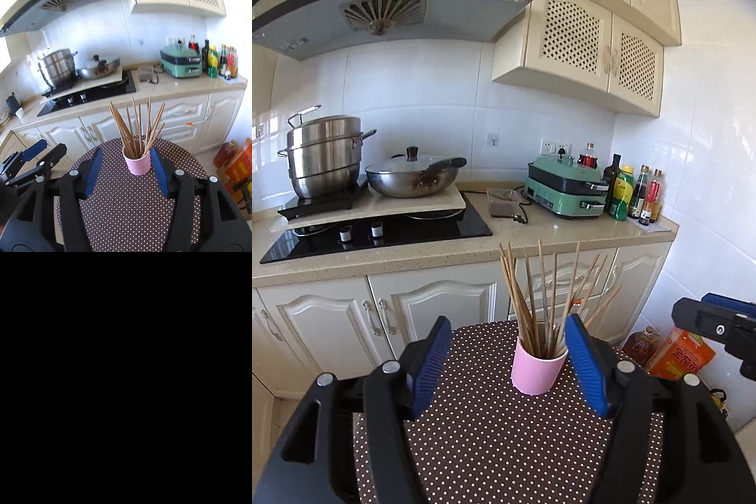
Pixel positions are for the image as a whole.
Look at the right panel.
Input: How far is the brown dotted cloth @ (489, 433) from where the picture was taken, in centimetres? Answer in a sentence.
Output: The camera is separated from the brown dotted cloth @ (489, 433) by 28.9 cm.
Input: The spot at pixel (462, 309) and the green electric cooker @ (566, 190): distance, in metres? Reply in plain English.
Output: Straight-line distance, the spot at pixel (462, 309) to the green electric cooker @ (566, 190): 0.528 m.
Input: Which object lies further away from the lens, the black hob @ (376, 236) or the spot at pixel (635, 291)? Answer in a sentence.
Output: Between the spot at pixel (635, 291) and the black hob @ (376, 236), the one that lies farther from the camera is the spot at pixel (635, 291).
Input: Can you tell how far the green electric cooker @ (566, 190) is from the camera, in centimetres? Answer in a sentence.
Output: In camera coordinates, the green electric cooker @ (566, 190) has a depth of 79.9 cm.
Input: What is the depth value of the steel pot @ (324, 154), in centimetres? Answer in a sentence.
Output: In this image, the depth of the steel pot @ (324, 154) is roughly 51.1 cm.
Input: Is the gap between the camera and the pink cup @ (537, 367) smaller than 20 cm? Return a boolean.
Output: False
